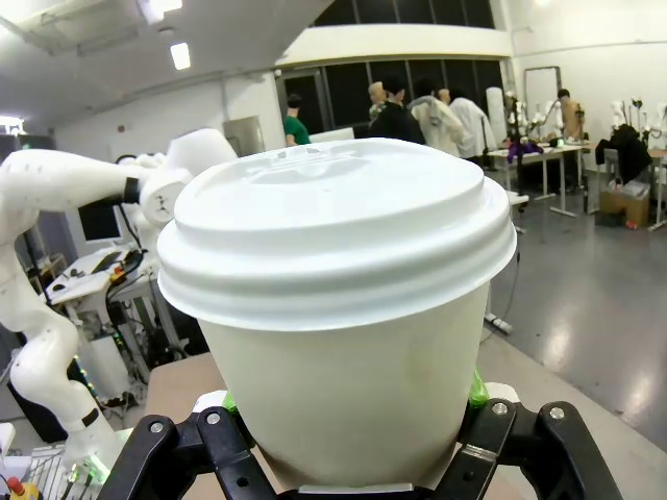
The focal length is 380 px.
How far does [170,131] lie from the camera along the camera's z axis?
5.64 meters

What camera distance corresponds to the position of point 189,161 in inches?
20.78

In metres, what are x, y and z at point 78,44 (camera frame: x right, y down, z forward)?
(-2.095, -1.753, 2.242)

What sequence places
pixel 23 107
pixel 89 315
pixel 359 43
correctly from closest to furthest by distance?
1. pixel 89 315
2. pixel 23 107
3. pixel 359 43

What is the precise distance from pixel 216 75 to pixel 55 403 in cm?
620.9

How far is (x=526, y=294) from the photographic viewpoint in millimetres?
2608

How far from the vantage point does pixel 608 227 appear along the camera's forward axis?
3.45 metres

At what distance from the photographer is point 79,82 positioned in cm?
332.2

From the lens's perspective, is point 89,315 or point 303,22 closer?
point 89,315

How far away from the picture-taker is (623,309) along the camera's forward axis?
6.775ft

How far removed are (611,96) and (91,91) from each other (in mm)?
7423

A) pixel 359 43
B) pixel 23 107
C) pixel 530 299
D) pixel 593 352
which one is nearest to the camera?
pixel 593 352

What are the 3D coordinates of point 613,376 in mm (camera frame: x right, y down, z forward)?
(1497, 637, 1568)

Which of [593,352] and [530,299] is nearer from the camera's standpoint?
[593,352]

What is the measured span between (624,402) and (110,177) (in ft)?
7.08

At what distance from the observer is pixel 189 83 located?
218.47 inches

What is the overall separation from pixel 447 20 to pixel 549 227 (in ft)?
16.28

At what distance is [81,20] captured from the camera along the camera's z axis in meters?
1.84

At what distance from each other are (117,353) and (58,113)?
447.3cm

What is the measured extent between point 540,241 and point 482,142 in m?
1.39

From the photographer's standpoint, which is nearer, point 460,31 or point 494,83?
point 460,31

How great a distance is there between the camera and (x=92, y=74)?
10.605ft

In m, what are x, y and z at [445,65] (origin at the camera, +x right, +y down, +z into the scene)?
(2.248, -3.880, 6.741)
